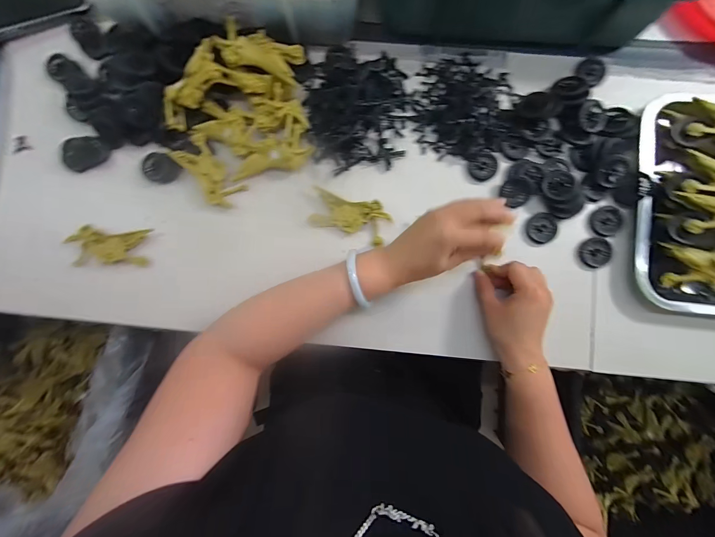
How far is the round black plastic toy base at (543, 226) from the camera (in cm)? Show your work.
Endpoints: (524, 228), (558, 228)
Actual size ≈ 4.1 cm
Size in the image = 558 - 524 = 34 px
Focal length ≈ 310 px
Depth = focal length × actual size / size in the image = 310 × 4.1 / 34 = 37.4 cm
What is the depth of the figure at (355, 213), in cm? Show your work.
Endpoints: (316, 190), (391, 217)
Actual size ≈ 9.8 cm
Size in the image = √((391 - 316)² + (217 - 190)²) = 80 px
Depth = focal length × actual size / size in the image = 310 × 9.8 / 80 = 38.0 cm
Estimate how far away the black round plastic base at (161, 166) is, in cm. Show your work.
Endpoints: (141, 168), (182, 168)
Actual size ≈ 5.2 cm
Size in the image = 182 - 141 = 41 px
Depth = focal length × actual size / size in the image = 310 × 5.2 / 41 = 39.3 cm
